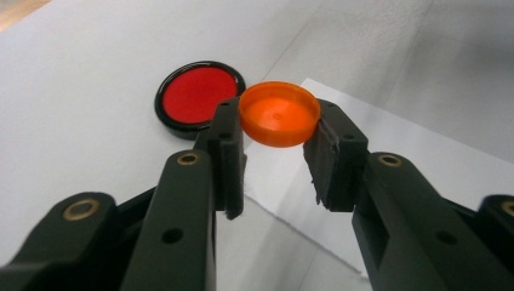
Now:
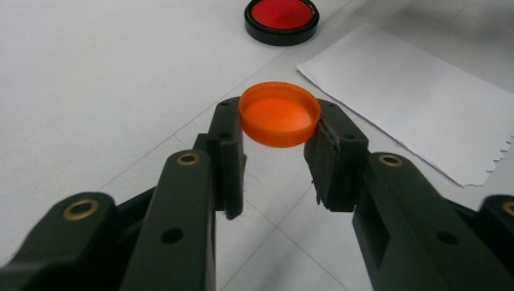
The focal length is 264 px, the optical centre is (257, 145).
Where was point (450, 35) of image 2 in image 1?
[409, 76]
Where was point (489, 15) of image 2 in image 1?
[449, 36]
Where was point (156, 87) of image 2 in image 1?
hidden
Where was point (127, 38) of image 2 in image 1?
[17, 166]
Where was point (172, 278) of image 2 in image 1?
on the gripper
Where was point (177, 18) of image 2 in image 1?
[79, 122]
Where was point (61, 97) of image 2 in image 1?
out of view
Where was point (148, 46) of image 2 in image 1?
[42, 175]
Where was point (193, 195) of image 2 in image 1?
on the gripper
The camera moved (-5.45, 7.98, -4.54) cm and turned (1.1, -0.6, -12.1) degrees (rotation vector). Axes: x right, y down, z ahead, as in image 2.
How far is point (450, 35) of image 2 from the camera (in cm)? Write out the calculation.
In image 1: (409, 76)
Lens distortion: small
Corrected for the turn = (409, 76) rotated by (-1.1, 0.6, 12.1) degrees = (423, 115)
Shift in y = 115 - 35 = 80 px
Pixels from centre = 115 - 145 = -30 px
Depth = (focal length × move down - pixels from centre × move ahead) / shift = (264 × 7.98 - (-30) × (-4.54)) / 80 = (2106.72 - 136.2) / 80 = 1970.52 / 80 = 24.6 cm
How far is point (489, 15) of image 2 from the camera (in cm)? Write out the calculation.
In image 1: (449, 36)
Lens distortion: small
Corrected for the turn = (449, 36) rotated by (-1.1, 0.6, 12.1) degrees = (470, 84)
Shift in y = 84 - 15 = 69 px
Pixels from centre = 84 - 145 = -61 px
Depth = (focal length × move down - pixels from centre × move ahead) / shift = (264 × 7.98 - (-61) × (-4.54)) / 69 = (2106.72 - 276.94) / 69 = 1829.78 / 69 = 26.5 cm
